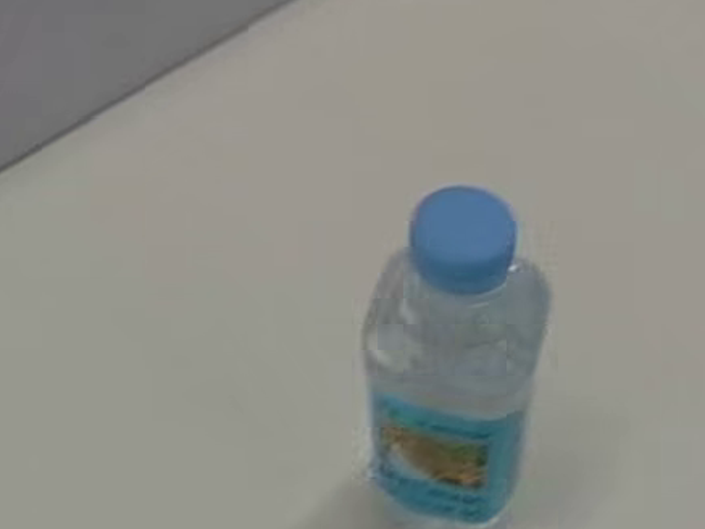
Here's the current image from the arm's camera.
Question: Is it more than 10 inches from the camera to pixel x=420, y=515?
Answer: yes

Question: Pixel x=323, y=487 — depth? Tell me briefly.
Answer: 18.2 inches from the camera.

Question: Estimate the distance from the camera to pixel x=192, y=183. Tell me briefly.
Answer: I'd estimate 22.7 inches.

